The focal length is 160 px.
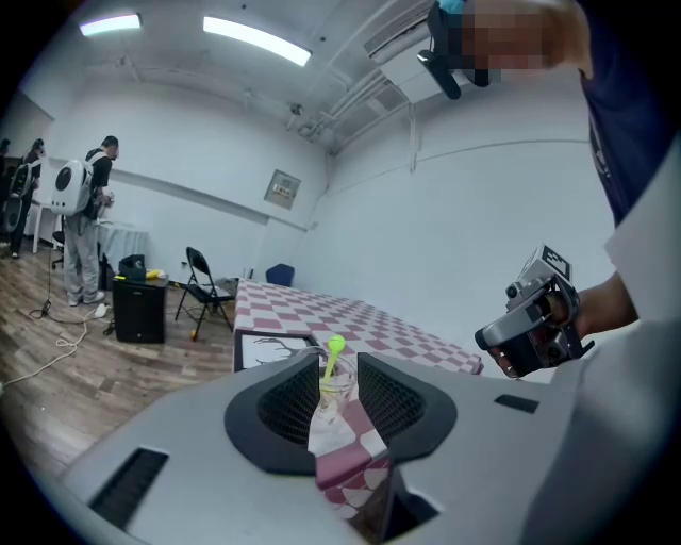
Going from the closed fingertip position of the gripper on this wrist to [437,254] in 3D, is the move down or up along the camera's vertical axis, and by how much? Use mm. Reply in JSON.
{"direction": "up", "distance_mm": 180}

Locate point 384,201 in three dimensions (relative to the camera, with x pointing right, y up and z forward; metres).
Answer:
(0.435, 0.700, 1.449)

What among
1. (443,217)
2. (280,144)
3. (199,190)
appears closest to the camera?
(443,217)

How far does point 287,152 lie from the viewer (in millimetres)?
2229

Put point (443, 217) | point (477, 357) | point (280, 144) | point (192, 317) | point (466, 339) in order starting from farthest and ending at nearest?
point (280, 144) > point (192, 317) > point (443, 217) > point (466, 339) > point (477, 357)

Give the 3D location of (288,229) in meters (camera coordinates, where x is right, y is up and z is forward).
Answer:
(-0.848, 0.745, 2.569)

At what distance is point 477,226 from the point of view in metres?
0.785

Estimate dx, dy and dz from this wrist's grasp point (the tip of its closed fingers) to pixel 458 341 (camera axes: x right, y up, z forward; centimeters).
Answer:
(66.6, -33.0, 64.6)

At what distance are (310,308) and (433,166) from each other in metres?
1.434

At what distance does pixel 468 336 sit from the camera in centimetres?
71.7

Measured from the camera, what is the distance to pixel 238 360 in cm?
24.3

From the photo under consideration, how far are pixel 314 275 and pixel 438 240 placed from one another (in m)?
1.627

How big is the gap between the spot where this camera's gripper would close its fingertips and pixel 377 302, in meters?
1.231

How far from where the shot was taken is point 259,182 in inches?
84.27

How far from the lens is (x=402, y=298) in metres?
1.118

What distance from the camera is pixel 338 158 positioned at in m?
2.503

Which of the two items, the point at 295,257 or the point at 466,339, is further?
the point at 295,257

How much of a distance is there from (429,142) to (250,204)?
243.3cm

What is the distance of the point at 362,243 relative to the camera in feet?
5.197

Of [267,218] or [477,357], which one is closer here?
[477,357]

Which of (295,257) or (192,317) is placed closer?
(192,317)

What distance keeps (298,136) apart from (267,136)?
21.05 inches

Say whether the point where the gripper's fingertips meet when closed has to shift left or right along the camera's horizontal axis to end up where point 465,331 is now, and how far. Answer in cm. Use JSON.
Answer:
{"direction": "right", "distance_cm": 70.0}

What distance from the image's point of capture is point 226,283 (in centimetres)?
204.6

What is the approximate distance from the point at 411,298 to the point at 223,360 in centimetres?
150.8

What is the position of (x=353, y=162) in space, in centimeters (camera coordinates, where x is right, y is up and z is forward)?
(20.6, 162.9, 206.5)

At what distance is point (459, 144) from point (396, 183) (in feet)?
2.142
